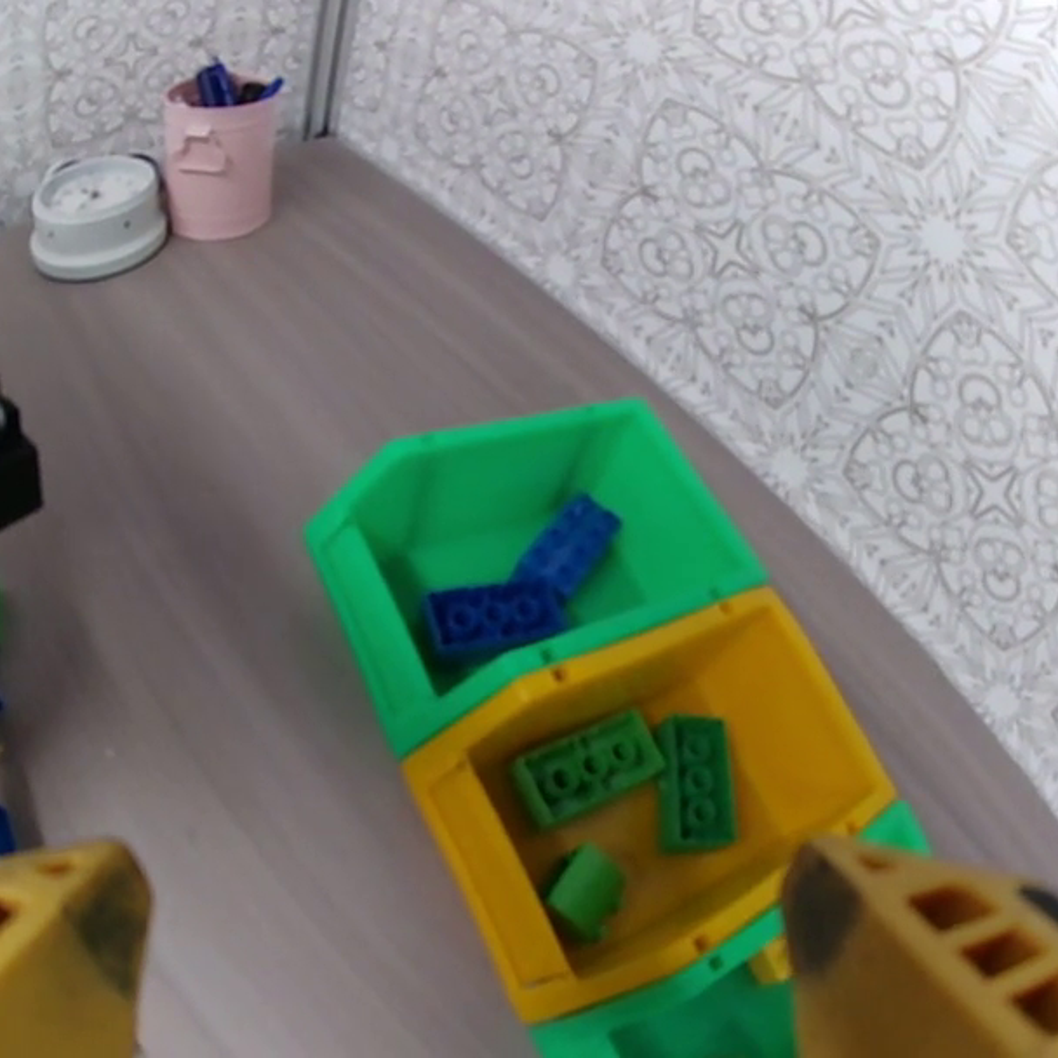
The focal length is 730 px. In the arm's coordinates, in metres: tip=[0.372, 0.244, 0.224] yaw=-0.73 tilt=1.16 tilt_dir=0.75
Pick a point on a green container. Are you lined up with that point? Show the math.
Green container: at (444, 508)
Where the gripper would land if lowered vertically: (372, 976)
Offset right in the picture ≈ 0.019 m
Offset up in the picture ≈ 0.218 m
Picture right, in the arm's axes = (cos(yaw), sin(yaw)) = (cos(-0.73), sin(-0.73)) = (0.745, -0.667)
Picture up, in the arm's axes = (-sin(yaw), cos(yaw)) = (0.667, 0.745)
Move = offset right × picture right + offset up × picture up = 0.019 × (0.745, -0.667) + 0.218 × (0.667, 0.745) = (0.160, 0.150) m
Goal = tip + move = (0.372, 0.244) + (0.160, 0.150) = (0.532, 0.394) m
Distance to move = √(0.160² + 0.150²) = 0.219 m
Lined up (within 0.02 m)? 0.219 ≥ 0.02, so no
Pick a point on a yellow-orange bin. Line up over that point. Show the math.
Yellow-orange bin: at (738, 663)
Where the gripper would land if lowered vertically: (372, 976)
Offset right in the picture ≈ 0.163 m
Offset up in the picture ≈ 0.140 m
Picture right, in the arm's axes = (cos(yaw), sin(yaw)) = (cos(-0.73), sin(-0.73)) = (0.745, -0.667)
Picture up, in the arm's axes = (-sin(yaw), cos(yaw)) = (0.667, 0.745)
Move = offset right × picture right + offset up × picture up = 0.163 × (0.745, -0.667) + 0.140 × (0.667, 0.745) = (0.215, -0.004) m
Goal = tip + move = (0.372, 0.244) + (0.215, -0.004) = (0.587, 0.240) m
Distance to move = √(0.215² + (-0.004)²) = 0.215 m
Lined up already (within 0.02 m)? 0.215 ≥ 0.02, so no
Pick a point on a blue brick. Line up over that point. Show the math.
Blue brick: at (578, 538)
Where the gripper would land if lowered vertically: (372, 976)
Offset right in the picture ≈ 0.092 m
Offset up in the picture ≈ 0.219 m
Picture right, in the arm's axes = (cos(yaw), sin(yaw)) = (cos(-0.73), sin(-0.73)) = (0.745, -0.667)
Picture up, in the arm's axes = (-sin(yaw), cos(yaw)) = (0.667, 0.745)
Move = offset right × picture right + offset up × picture up = 0.092 × (0.745, -0.667) + 0.219 × (0.667, 0.745) = (0.215, 0.102) m
Goal = tip + move = (0.372, 0.244) + (0.215, 0.102) = (0.587, 0.346) m
Distance to move = √(0.215² + 0.102²) = 0.238 m
Lined up already (within 0.02 m)? 0.238 ≥ 0.02, so no
